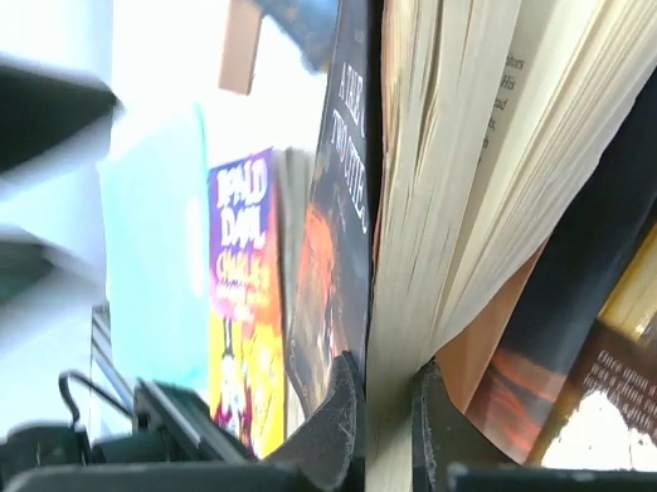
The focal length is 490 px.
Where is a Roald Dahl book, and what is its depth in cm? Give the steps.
Location: (247, 376)
Edges: (241, 161), (247, 446)
Apparent span = sqrt((247 - 241)^2 + (446 - 161)^2) = 285 px
True span: about 19.3 cm
Depth = focal length * true span / apparent span = 490 * 19.3 / 285 = 33.2 cm
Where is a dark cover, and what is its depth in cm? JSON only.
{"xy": [588, 248], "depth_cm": 16.6}
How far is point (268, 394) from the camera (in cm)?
31.3
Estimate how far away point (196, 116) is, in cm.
40.6
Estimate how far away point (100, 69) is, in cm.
60.2
